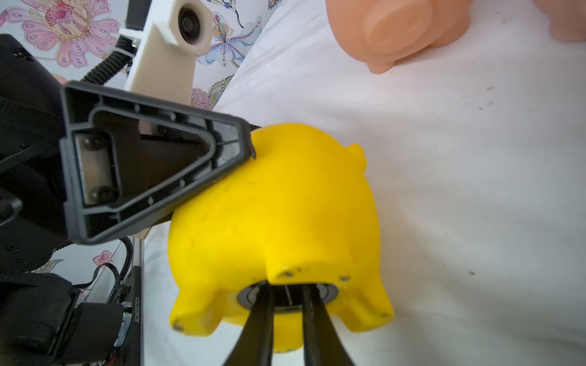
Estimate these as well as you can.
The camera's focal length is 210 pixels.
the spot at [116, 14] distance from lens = 417 mm
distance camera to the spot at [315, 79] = 252 mm
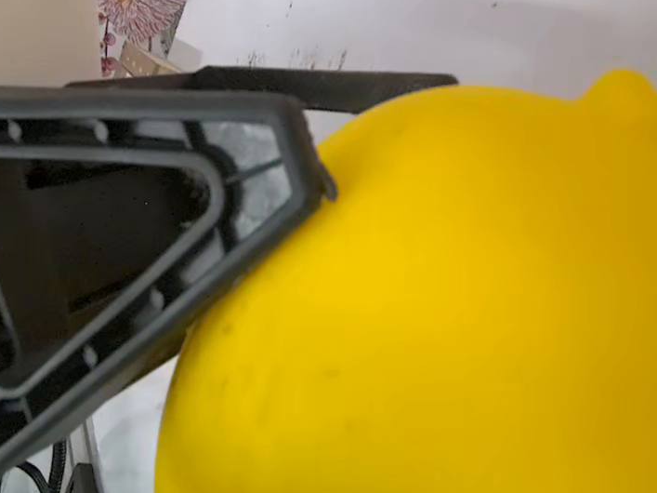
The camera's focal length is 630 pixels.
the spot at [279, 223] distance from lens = 74 mm
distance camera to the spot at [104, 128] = 82 mm
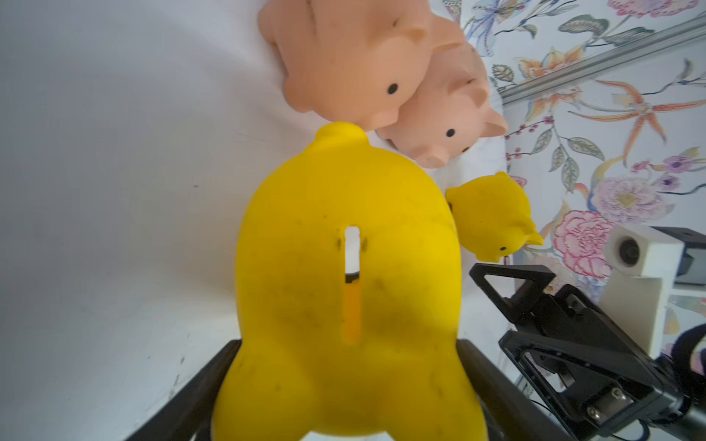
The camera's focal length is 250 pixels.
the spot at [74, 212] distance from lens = 108 mm
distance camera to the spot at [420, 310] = 76 mm
